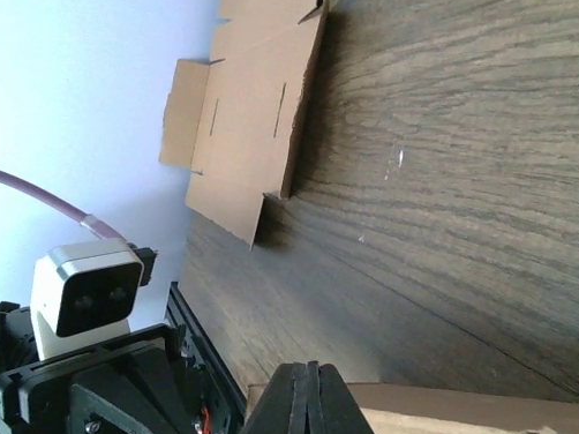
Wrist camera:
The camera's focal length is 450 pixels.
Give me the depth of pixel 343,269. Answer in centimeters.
33.8 centimeters
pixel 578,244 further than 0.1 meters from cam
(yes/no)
yes
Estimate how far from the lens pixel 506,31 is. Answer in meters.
0.235 meters
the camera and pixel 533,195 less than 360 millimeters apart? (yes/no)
yes
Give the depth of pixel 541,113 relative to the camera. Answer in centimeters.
20.9 centimeters
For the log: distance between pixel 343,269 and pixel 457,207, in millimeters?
114 millimeters
